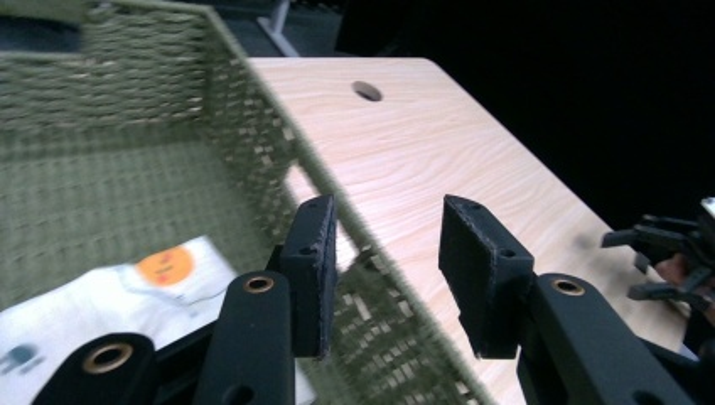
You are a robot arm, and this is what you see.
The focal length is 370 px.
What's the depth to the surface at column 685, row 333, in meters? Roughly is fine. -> 0.49 meters
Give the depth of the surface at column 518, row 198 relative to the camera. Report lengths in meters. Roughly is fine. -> 0.53 meters
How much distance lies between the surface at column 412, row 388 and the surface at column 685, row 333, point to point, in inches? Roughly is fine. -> 20 inches
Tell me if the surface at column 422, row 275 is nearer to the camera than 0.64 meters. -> yes
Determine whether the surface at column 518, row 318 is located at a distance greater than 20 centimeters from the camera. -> no
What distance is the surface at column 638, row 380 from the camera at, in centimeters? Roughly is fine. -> 5 centimeters
